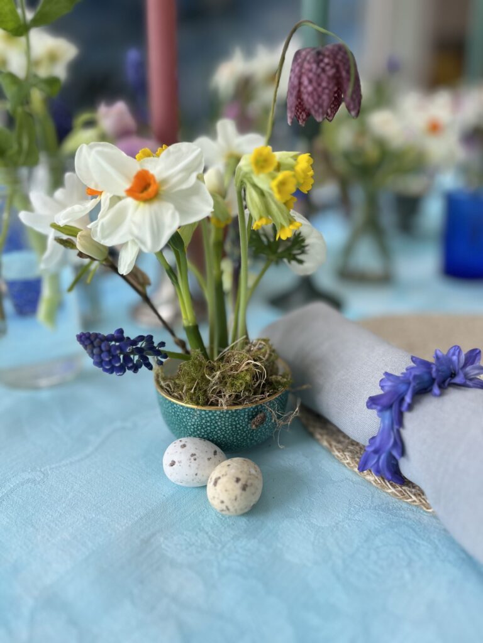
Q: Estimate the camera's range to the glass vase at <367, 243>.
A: 34.9 in
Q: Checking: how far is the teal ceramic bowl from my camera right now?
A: 18.8 in
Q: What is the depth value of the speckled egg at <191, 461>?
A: 18.5 in
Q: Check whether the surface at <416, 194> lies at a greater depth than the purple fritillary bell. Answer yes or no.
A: Yes
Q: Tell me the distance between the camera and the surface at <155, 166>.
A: 17.3 in
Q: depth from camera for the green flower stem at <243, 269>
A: 19.0 in
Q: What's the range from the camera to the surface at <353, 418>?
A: 19.0 in
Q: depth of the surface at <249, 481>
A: 17.9 in
